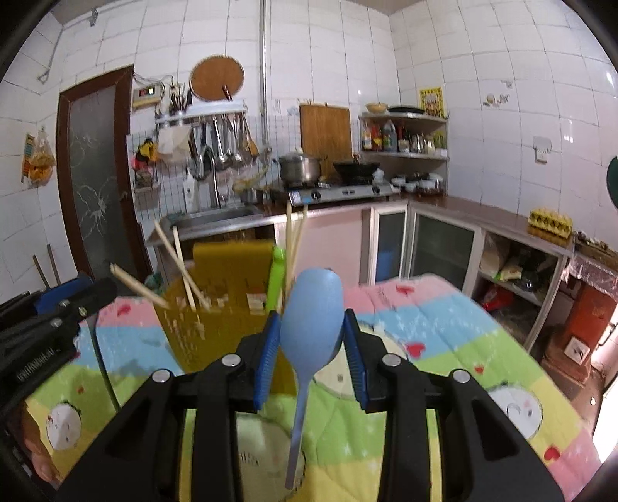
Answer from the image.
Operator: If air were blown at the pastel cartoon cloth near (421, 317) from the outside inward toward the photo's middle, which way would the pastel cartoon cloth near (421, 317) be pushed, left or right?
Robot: Left
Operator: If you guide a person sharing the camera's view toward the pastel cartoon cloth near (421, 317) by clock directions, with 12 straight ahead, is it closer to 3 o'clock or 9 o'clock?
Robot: 3 o'clock
